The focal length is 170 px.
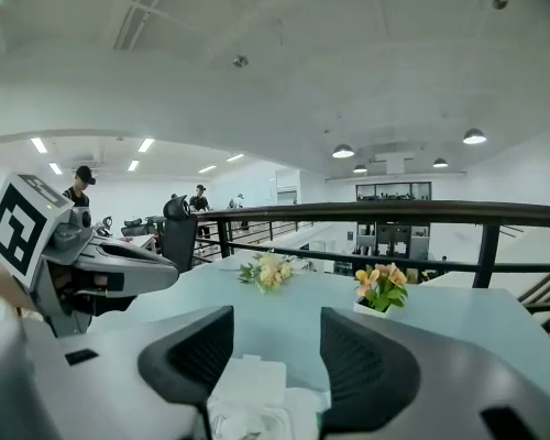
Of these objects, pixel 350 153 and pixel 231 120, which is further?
pixel 350 153

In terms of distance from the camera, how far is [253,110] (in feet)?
9.87

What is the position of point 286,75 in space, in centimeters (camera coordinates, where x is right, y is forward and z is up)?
(20.2, 251.8, 265.6)

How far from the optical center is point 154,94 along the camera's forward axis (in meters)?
1.75

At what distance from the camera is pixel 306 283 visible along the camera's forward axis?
524mm

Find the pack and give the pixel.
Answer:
(254, 424)

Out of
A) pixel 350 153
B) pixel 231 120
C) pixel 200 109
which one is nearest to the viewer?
pixel 200 109

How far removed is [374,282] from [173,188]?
649.9 cm

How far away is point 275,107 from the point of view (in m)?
3.33

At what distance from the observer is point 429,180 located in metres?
4.39

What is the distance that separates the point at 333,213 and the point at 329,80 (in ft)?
11.16

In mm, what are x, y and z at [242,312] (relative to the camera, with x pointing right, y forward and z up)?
(-83, 381, -235)

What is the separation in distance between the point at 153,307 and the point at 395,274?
0.62m

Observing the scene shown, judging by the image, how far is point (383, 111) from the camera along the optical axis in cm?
319.8

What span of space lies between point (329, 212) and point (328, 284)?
28.5cm

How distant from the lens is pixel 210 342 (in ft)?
0.22

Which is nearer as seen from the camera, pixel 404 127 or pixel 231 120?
pixel 231 120

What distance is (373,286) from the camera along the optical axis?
26.7 cm
